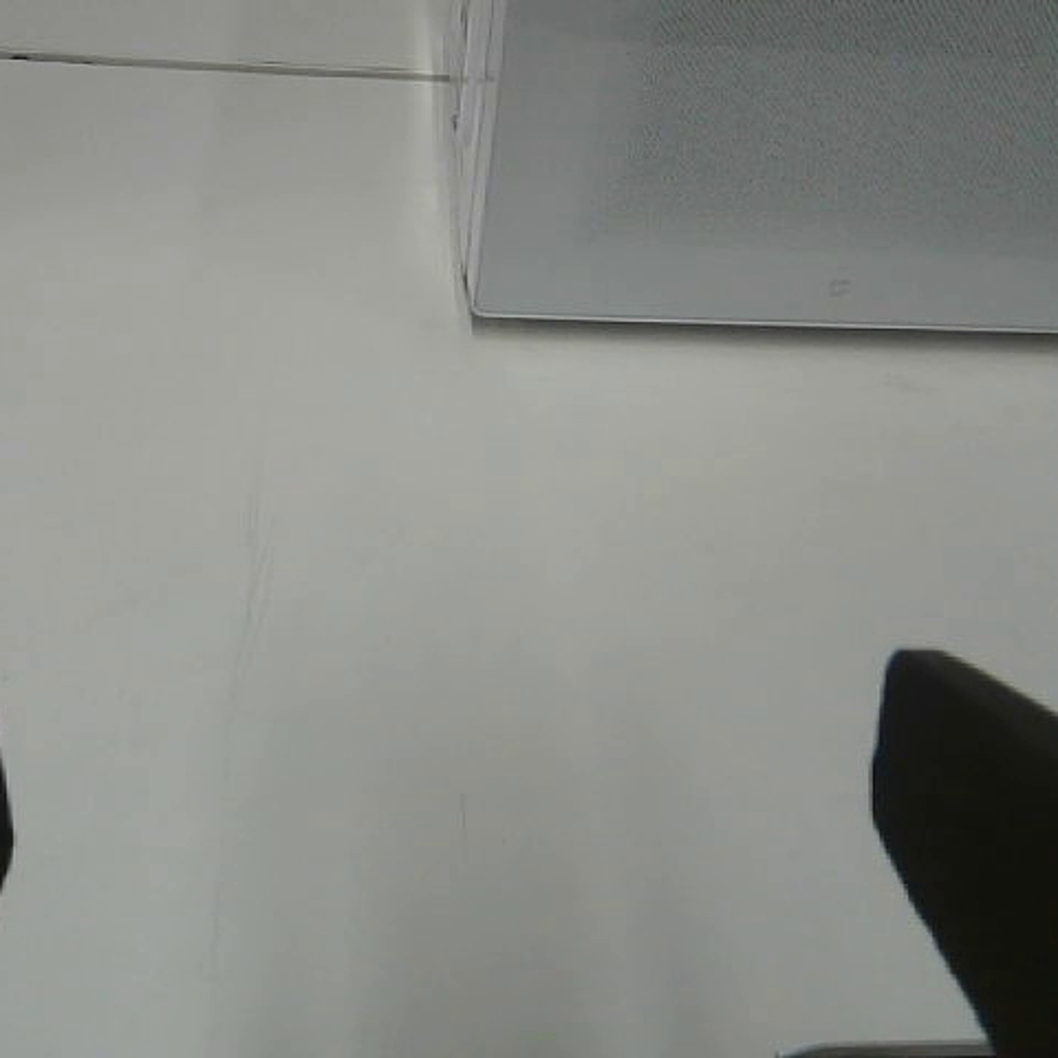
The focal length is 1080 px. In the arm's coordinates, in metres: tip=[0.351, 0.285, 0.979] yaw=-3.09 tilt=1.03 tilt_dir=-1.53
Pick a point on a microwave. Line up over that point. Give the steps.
Microwave: at (829, 164)
Going straight down, the gripper lands: below the image
Offset right in the image ≈ 0.178 m
Offset up in the image ≈ 0.354 m
Image right, in the arm's axes = (cos(yaw), sin(yaw)) = (cos(-3.09), sin(-3.09)) = (-0.999, -0.052)
Image up, in the arm's axes = (-sin(yaw), cos(yaw)) = (0.052, -0.999)
Move = offset right · image right + offset up · image up = 0.178 · (-0.999, -0.052) + 0.354 · (0.052, -0.999) = (-0.159, -0.363) m
Target = tip + move = (0.351, 0.285) + (-0.159, -0.363) = (0.192, -0.078) m
Length of the move = √((-0.159)² + (-0.363)²) = 0.396 m
Lined up to begin with (within 0.02 m)? 0.396 ≥ 0.02, so no
